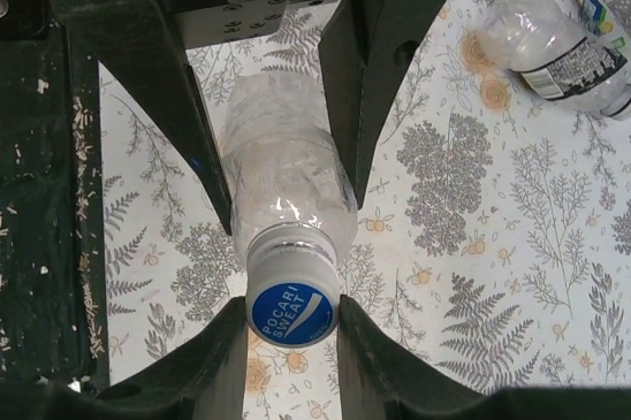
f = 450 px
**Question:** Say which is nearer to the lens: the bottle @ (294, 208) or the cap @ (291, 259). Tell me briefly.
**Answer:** Of the bottle @ (294, 208) and the cap @ (291, 259), nearest the camera position is the cap.

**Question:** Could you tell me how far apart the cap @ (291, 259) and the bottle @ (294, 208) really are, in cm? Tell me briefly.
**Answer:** The segment joining the cap @ (291, 259) and the bottle @ (294, 208) has a length of 3.2 centimetres.

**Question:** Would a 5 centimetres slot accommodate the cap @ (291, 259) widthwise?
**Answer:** Yep.

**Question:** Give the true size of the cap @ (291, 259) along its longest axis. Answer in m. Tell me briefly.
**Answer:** The estimate for the length of the cap @ (291, 259) is 0.040 metres.

